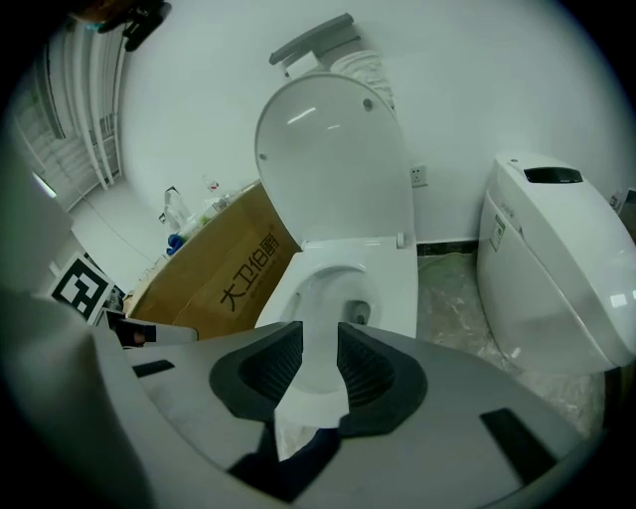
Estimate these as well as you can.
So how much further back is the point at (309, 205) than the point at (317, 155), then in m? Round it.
0.09 m
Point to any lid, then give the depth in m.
(333, 160), 0.29 m
